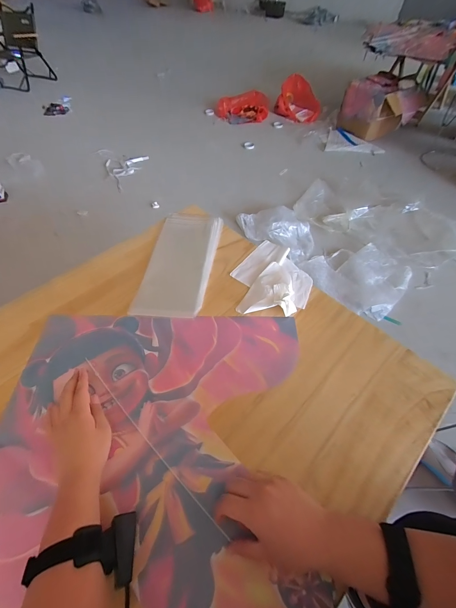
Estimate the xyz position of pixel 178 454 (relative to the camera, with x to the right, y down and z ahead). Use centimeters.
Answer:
(-7.8, 23.8, 42.0)

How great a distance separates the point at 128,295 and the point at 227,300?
0.780 ft

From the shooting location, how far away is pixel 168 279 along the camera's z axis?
0.605m

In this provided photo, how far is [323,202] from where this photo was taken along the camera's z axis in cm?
152.9

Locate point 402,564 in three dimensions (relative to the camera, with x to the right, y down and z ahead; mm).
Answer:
(178, 266, 271)

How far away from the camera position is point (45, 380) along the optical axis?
0.487 metres

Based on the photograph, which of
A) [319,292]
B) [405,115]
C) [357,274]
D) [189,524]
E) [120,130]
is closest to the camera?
[189,524]

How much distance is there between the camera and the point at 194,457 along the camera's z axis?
41.8cm

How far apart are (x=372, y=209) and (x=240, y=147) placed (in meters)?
1.040

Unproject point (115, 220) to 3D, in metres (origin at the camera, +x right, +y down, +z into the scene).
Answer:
(-0.644, -0.480, 1.514)

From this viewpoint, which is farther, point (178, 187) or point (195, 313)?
point (178, 187)

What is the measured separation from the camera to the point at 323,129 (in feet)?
6.325

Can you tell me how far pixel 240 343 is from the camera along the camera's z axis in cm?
53.3

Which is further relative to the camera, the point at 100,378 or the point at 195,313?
the point at 195,313

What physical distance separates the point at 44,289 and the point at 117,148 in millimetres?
1785

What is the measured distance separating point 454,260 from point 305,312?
3.489ft

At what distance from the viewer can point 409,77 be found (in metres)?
1.614

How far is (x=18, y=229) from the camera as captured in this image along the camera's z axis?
1.523 meters

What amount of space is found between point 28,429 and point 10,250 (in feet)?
4.556

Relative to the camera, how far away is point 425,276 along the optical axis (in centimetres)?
122.6

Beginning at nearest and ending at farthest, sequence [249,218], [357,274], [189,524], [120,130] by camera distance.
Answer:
[189,524], [357,274], [249,218], [120,130]

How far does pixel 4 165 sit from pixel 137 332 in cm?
211.9
